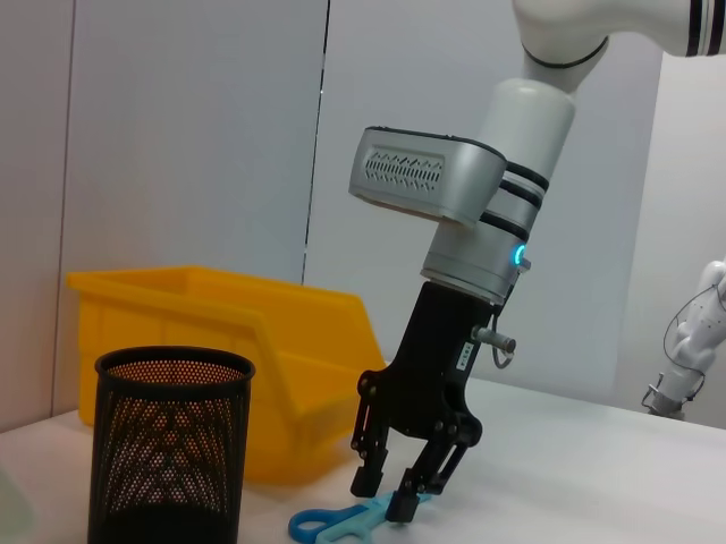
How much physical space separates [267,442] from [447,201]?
0.21 meters

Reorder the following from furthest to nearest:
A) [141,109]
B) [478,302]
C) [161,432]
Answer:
1. [141,109]
2. [478,302]
3. [161,432]

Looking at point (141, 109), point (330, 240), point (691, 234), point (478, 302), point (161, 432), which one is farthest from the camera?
point (691, 234)

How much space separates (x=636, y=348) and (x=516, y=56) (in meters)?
1.73

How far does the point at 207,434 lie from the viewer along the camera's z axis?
34.9 cm

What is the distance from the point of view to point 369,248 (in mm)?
898

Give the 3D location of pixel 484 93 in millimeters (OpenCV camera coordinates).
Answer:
(155, -218, 831)

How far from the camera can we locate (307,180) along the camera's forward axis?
909 millimetres

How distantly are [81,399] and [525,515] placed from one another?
0.35 meters

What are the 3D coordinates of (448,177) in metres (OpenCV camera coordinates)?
(0.052, -0.054, 0.384)

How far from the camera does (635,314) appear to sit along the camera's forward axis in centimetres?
229.7

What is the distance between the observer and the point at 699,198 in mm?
2208

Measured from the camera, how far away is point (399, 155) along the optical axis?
405 mm

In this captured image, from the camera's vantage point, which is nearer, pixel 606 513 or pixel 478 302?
pixel 478 302

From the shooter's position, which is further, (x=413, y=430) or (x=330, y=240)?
(x=330, y=240)

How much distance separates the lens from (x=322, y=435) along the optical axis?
48.1cm

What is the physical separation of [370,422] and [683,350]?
5.332 feet

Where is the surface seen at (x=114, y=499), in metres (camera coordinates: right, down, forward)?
(-0.121, 0.112, 0.349)

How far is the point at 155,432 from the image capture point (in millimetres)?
341

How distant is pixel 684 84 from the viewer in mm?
2196

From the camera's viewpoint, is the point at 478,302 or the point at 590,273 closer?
the point at 478,302

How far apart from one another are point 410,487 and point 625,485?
21.8cm

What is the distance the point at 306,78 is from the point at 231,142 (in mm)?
180
